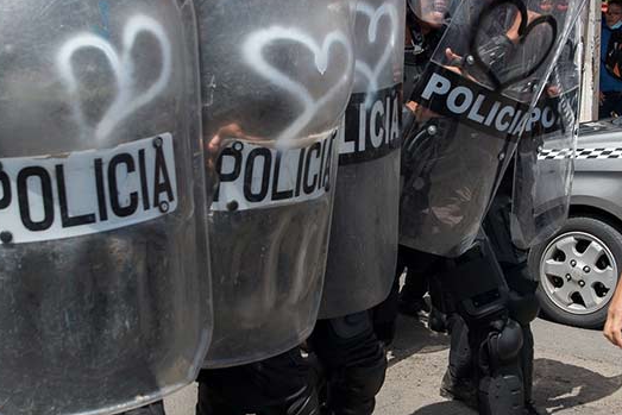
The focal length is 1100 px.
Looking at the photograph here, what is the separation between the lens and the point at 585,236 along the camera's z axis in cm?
594

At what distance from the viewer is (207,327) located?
2.47 m

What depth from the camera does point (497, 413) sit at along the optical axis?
12.8 feet

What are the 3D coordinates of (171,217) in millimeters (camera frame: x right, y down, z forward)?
(-281, 20, 2298)

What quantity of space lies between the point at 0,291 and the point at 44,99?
389mm

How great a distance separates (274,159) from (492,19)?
133cm

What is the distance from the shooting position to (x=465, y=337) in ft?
15.4

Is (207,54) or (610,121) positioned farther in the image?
(610,121)

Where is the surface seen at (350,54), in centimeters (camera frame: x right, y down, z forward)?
(10, -37, 269)

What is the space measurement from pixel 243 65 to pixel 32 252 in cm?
63

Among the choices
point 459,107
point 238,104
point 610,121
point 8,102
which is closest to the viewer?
point 8,102

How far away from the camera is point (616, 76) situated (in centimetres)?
973

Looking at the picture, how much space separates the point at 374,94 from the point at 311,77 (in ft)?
1.71

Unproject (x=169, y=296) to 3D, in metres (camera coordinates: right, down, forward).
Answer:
(-0.29, 0.19, 2.34)

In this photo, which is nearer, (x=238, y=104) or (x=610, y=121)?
(x=238, y=104)

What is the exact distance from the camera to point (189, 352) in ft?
7.93

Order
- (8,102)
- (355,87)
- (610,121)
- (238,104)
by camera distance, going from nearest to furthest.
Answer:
(8,102)
(238,104)
(355,87)
(610,121)

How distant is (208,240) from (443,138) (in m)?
1.31

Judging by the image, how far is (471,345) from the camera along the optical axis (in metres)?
4.07

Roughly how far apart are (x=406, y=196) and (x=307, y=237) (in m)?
1.04

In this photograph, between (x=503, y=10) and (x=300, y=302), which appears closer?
(x=300, y=302)

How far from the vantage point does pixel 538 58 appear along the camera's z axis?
3.69 m

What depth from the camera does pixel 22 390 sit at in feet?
7.47
